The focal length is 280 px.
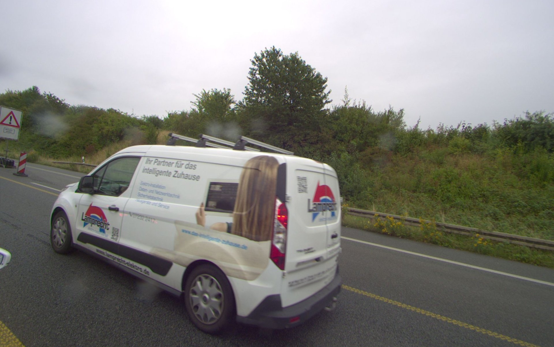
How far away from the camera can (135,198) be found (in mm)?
3433

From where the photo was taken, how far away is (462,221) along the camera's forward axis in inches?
442

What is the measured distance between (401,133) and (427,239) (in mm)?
11530

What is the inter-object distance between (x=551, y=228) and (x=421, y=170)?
6949 millimetres

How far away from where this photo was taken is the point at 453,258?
8062mm

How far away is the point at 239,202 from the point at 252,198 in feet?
0.52

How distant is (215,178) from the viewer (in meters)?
2.90

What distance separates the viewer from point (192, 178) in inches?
118

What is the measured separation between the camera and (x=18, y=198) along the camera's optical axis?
8.30 m

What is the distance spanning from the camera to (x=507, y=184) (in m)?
14.9

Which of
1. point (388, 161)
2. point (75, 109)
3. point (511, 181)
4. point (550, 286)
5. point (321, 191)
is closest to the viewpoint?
point (321, 191)

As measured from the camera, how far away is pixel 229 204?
8.81 feet

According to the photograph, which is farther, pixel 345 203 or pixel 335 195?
pixel 345 203

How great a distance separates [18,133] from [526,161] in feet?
105

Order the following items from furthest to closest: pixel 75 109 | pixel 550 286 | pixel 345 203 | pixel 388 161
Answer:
pixel 75 109 > pixel 388 161 > pixel 550 286 > pixel 345 203

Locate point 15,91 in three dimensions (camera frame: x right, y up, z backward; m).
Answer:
(-51.87, 17.00, -56.18)

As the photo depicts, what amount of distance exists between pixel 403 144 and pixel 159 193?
19922mm

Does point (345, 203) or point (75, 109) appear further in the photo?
point (75, 109)

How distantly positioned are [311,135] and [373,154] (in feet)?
15.8

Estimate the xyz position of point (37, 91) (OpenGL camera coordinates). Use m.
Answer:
(-44.92, 16.10, -53.21)

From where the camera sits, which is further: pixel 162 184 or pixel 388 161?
pixel 388 161

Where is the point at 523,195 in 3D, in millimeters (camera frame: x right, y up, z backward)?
(12144, -696, -14073)

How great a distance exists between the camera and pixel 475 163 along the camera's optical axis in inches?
655
